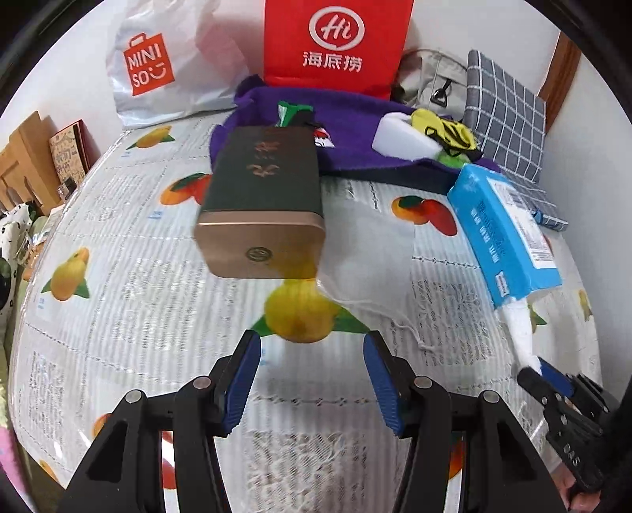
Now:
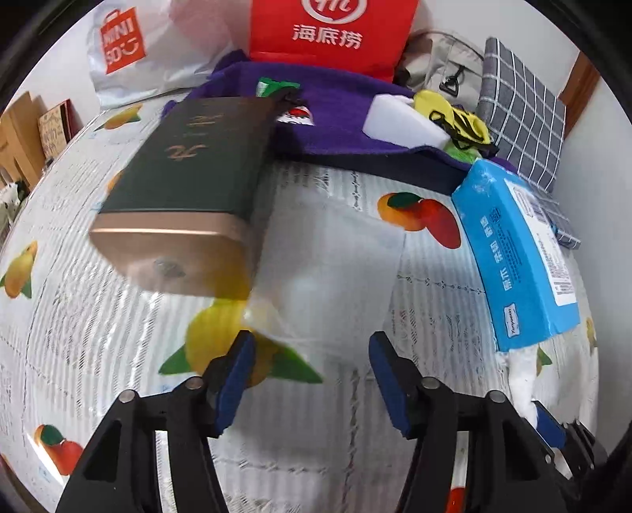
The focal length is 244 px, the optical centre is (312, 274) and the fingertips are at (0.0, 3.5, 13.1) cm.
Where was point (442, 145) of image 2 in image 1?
[437, 156]
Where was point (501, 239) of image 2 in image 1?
[487, 224]
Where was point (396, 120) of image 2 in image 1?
[399, 138]
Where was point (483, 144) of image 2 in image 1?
[470, 149]
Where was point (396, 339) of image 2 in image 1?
[417, 300]
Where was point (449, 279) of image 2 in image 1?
[451, 258]
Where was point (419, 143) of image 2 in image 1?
[419, 156]
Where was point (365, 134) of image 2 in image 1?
[376, 150]
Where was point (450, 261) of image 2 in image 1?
[450, 245]
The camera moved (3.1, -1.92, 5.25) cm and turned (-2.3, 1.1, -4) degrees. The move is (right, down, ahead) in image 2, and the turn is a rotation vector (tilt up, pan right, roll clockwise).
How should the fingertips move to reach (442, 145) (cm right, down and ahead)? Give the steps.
Match in image 1: (437, 156)
Lens distortion: too large to triangulate
Estimated depth ≈ 17.7 cm
Right of the camera ≈ 12.0 cm
Down from the camera ≈ -11.8 cm
Offset = (right, down, depth) - fingertips = (12.0, -11.8, 17.7) - (0.0, 3.5, 13.1) = (12.0, -15.3, 4.6) cm
Between the fingers? no
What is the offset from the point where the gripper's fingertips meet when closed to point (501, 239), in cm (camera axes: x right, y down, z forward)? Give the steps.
Match in image 1: (487, 224)
Lens distortion: too large to triangulate
Estimated depth ≈ 14.3 cm
Right of the camera ≈ 14.5 cm
Down from the camera ≈ -2.6 cm
Offset = (right, down, depth) - fingertips = (14.5, -2.6, 14.3) - (0.0, 3.5, 13.1) = (14.5, -6.1, 1.2) cm
Between the fingers? no
